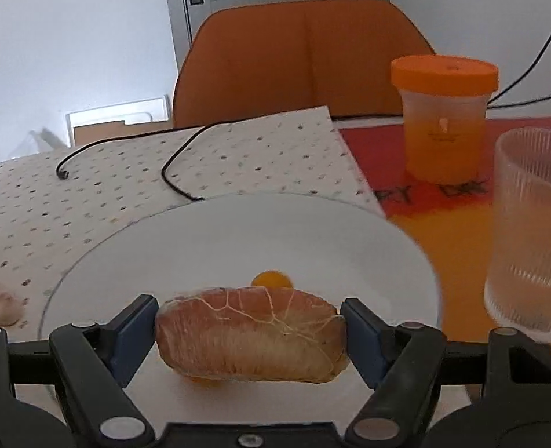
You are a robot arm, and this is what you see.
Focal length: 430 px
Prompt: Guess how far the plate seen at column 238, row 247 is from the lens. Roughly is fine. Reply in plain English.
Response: The distance between the lens and the plate seen at column 238, row 247 is 28 cm.

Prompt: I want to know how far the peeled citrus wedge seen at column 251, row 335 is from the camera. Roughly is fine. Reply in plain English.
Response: The image puts the peeled citrus wedge seen at column 251, row 335 at a depth of 12 cm.

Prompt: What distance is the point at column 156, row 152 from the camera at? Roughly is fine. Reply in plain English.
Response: Seen from the camera, the point at column 156, row 152 lies at a depth of 50 cm.

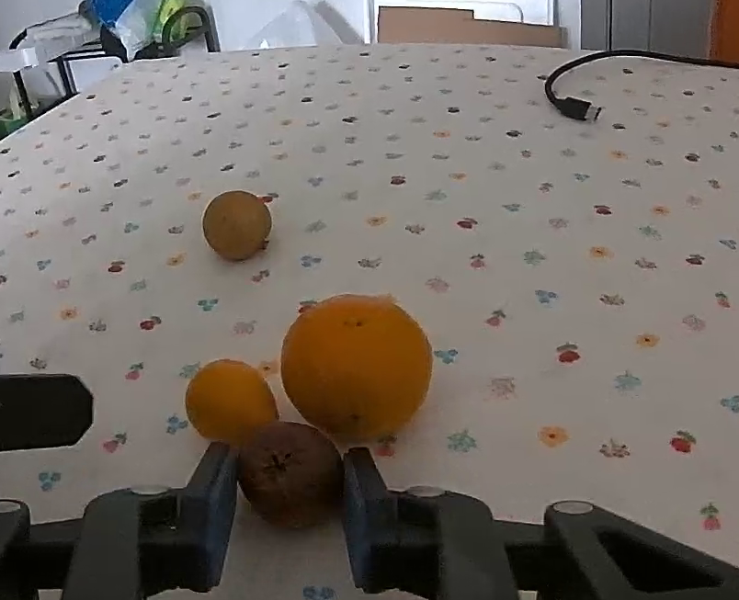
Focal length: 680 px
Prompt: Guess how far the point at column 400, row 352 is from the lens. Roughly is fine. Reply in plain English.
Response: The distance between the lens and the point at column 400, row 352 is 17 cm.

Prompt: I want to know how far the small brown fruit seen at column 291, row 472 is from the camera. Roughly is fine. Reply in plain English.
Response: The image puts the small brown fruit seen at column 291, row 472 at a depth of 13 cm.

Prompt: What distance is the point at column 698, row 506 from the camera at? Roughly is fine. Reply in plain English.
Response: Seen from the camera, the point at column 698, row 506 lies at a depth of 15 cm.

